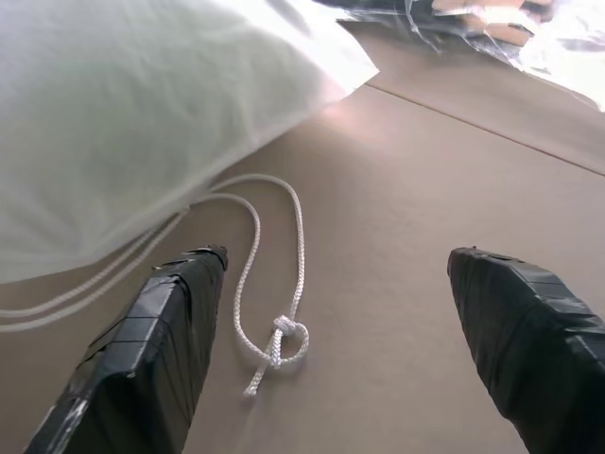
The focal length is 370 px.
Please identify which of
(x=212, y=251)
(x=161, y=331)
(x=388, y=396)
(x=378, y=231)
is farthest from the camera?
(x=378, y=231)

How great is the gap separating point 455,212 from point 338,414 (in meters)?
0.147

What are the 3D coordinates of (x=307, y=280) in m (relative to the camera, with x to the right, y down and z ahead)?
(0.005, 0.027, 0.191)

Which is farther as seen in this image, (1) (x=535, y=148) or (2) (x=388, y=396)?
(1) (x=535, y=148)

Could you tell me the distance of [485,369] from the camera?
0.082 m

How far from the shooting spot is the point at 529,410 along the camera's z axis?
68mm

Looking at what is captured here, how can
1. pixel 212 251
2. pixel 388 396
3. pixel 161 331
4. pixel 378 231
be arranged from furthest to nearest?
pixel 378 231, pixel 388 396, pixel 212 251, pixel 161 331

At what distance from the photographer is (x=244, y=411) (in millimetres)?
146

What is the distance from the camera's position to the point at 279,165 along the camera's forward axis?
25.2 centimetres

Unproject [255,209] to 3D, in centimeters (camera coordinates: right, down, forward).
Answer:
(-2.5, -1.0, 22.4)

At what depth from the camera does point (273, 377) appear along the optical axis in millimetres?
155

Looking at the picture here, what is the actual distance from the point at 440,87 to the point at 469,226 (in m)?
0.176

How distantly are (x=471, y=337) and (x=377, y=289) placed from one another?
9.9 cm

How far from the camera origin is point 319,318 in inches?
6.91

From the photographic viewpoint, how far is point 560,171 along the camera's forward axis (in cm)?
27.3

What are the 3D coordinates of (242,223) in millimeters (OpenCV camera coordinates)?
(-32, -2, 216)

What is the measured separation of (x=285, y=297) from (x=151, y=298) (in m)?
0.118

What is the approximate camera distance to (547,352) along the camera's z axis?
0.063 metres

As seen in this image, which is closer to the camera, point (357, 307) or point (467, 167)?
point (357, 307)

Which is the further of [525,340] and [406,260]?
[406,260]

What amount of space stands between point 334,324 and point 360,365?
2.2cm

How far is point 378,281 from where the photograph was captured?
194 mm

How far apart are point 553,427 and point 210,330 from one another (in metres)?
0.069
